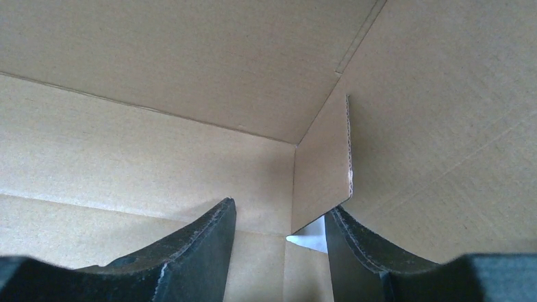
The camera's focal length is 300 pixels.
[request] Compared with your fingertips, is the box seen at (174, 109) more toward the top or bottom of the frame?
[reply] The box seen at (174, 109) is nearer the top of the frame than the fingertips.
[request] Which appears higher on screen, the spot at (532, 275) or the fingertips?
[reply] In the shot, the fingertips appear higher than the spot at (532, 275).
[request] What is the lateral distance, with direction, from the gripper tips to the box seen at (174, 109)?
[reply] Around 2.3 inches to the left.
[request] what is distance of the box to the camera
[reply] Looks like 6.5 inches.
